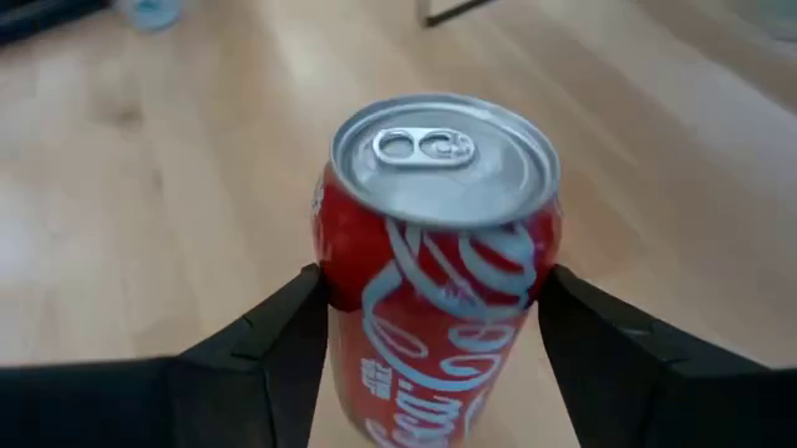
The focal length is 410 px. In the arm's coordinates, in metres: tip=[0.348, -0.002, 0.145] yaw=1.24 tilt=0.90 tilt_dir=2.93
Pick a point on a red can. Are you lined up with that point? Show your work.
Red can: at (433, 261)
Where the gripper would land if lowered straight down: (435, 294)
Offset right in the image ≈ 0.002 m
Offset up in the image ≈ -0.005 m, ignoring height (the point only appears above the landing spot because of the viewpoint)
Image right, in the arm's axes = (cos(yaw), sin(yaw)) = (cos(1.24), sin(1.24)) = (0.325, 0.946)
Image up, in the arm's axes = (-sin(yaw), cos(yaw)) = (-0.946, 0.325)
Move = offset right * image right + offset up * image up = 0.002 * (0.325, 0.946) + (-0.005) * (-0.946, 0.325) = (0.005, 0.000) m
Goal = tip + move = (0.348, -0.002) + (0.005, 0.000) = (0.353, -0.002) m
Distance to move = sqrt(0.005^2 + 0.000^2) = 0.005 m
Lined up (within 0.02 m)? 0.005 < 0.02, so yes
